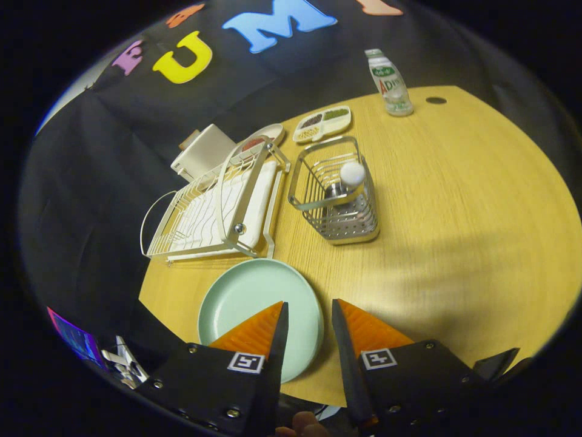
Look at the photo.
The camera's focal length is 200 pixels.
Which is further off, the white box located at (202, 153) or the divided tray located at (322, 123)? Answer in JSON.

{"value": "white box"}

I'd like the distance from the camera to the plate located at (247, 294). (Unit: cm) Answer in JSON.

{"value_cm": 25.7}

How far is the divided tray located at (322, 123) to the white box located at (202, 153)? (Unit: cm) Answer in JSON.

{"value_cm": 37.6}

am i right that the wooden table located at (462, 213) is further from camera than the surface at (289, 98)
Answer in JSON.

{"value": false}

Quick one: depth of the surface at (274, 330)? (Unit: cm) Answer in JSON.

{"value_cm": 9.4}

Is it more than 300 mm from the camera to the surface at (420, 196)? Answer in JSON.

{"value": false}

